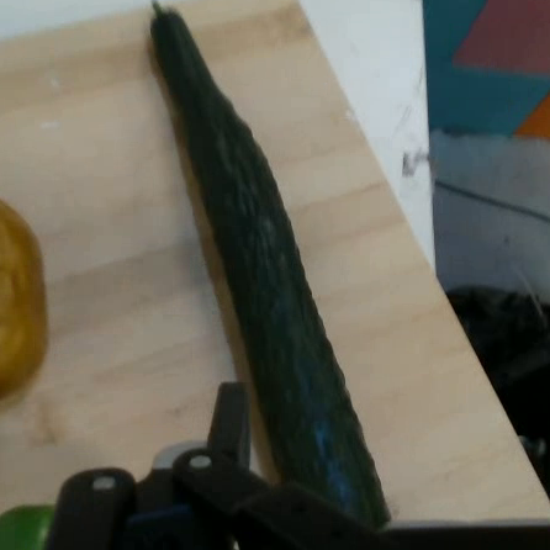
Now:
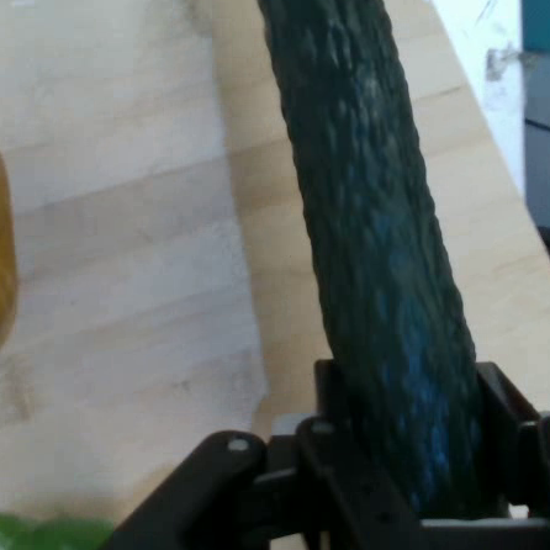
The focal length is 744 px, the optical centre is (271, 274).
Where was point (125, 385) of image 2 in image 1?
[130, 413]
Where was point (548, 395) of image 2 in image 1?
[452, 414]
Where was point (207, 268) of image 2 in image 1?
[192, 322]
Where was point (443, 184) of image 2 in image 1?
[369, 255]
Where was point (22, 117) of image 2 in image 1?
[48, 211]
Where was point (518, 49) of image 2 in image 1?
[426, 152]
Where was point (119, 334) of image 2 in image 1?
[124, 374]
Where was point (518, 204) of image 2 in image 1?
[426, 269]
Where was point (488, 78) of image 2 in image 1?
[404, 174]
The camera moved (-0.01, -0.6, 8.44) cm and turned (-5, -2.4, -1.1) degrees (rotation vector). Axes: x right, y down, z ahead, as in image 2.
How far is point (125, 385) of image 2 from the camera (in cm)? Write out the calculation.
Same point in image 1: (130, 413)
Lens distortion: small
Without the rotation = (130, 413) rotated by (5, 2.4, 1.1) degrees = (162, 344)
Parallax in y = 344 - 385 = -41 px
Pixels from centre = 344 - 274 = 70 px
Depth = (focal length · move down - pixels from centre · move ahead) / parallax = (744 · (-0.6) - 70 · 8.44) / (-41) = (-446.4 - 590.8) / (-41) = -1037.2 / (-41) = 25.3 cm
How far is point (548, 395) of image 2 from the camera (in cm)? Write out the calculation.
Same point in image 1: (452, 414)
Lens distortion: small
Without the rotation = (452, 414) rotated by (5, 2.4, 1.1) degrees = (481, 353)
Parallax in x = 481 - 548 = -67 px
Pixels from centre = 481 - 271 = 210 px
Depth = (focal length · move right - pixels from centre · move ahead) / parallax = (744 · (-0.01) - 210 · 8.44) / (-67) = (-7.44 - 1772.4) / (-67) = -1779.84 / (-67) = 26.6 cm
